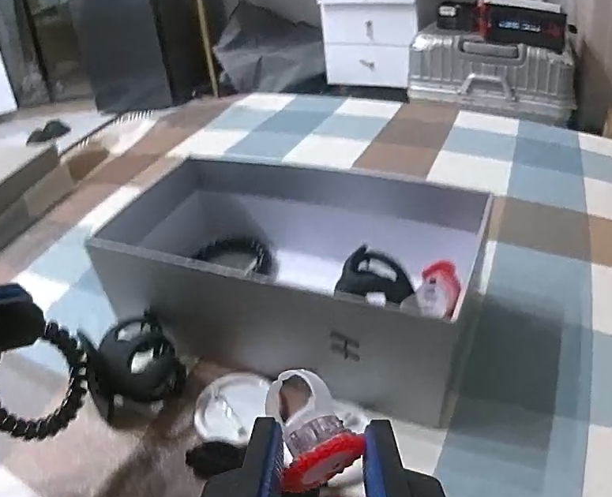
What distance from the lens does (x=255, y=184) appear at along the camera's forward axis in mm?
285

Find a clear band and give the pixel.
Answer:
(317, 447)

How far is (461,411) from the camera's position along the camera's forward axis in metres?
0.198

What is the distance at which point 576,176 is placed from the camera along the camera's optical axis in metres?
0.364

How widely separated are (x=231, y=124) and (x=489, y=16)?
991mm

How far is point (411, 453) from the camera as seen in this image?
0.185 meters

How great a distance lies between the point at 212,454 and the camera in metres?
0.184

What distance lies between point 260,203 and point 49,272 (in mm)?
172

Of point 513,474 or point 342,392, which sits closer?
point 513,474

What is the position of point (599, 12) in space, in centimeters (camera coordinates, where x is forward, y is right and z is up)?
(112.3, 84.5, 73.1)

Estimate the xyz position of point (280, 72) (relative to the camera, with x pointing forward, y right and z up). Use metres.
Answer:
(1.794, -0.100, 0.681)

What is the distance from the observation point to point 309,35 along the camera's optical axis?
6.196ft

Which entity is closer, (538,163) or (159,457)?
(159,457)

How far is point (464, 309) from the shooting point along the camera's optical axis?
0.179m

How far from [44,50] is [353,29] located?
1.711 m

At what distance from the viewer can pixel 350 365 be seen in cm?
19.2

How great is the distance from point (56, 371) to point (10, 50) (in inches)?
110.78
